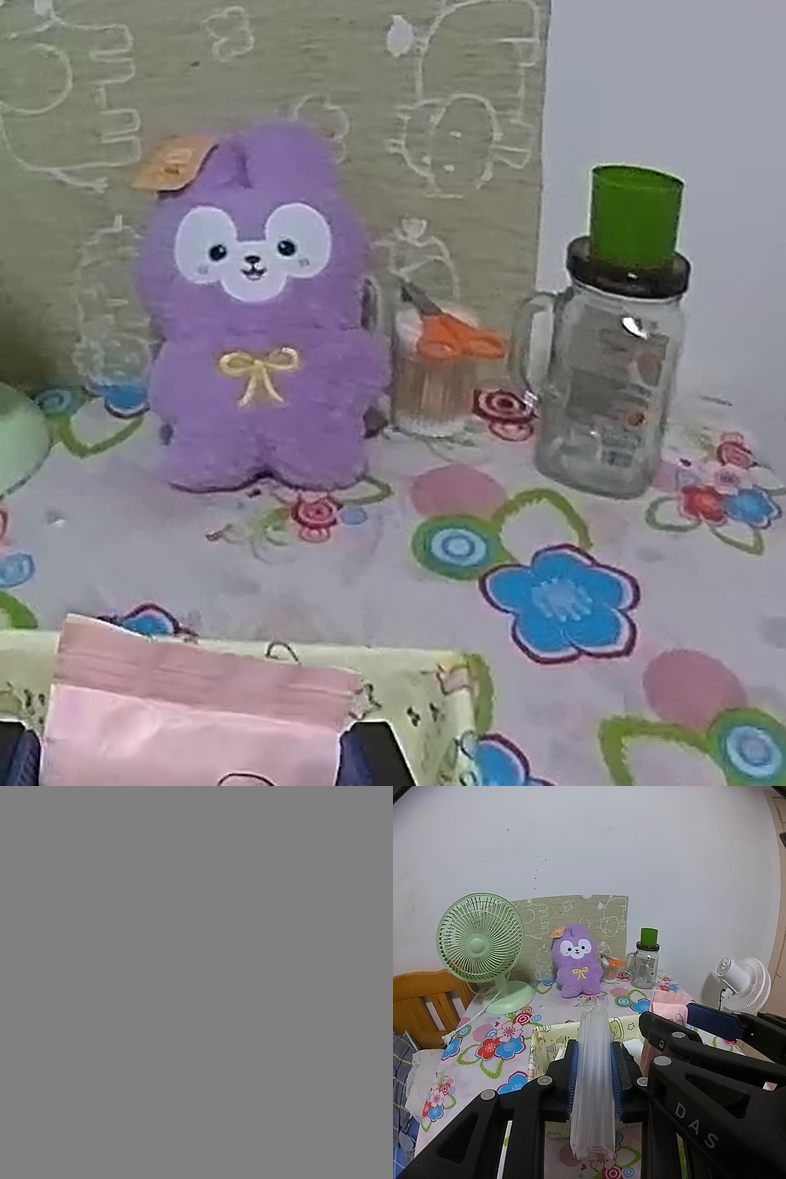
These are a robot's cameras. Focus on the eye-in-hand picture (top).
What depth would a depth sensor at the camera report for the purple plush at column 261, row 334? Round it. Write numbers in words.
Fifty-one centimetres
What's the distance from my viewpoint to the box at column 418, row 679? Round it. Write numbers in words.
Twenty-eight centimetres
Which is nearer to us in this shot, the spot at column 552, row 771 or the spot at column 221, row 436?
The spot at column 552, row 771
The spot at column 303, row 609: less than 20 centimetres from camera? Answer yes or no.
No
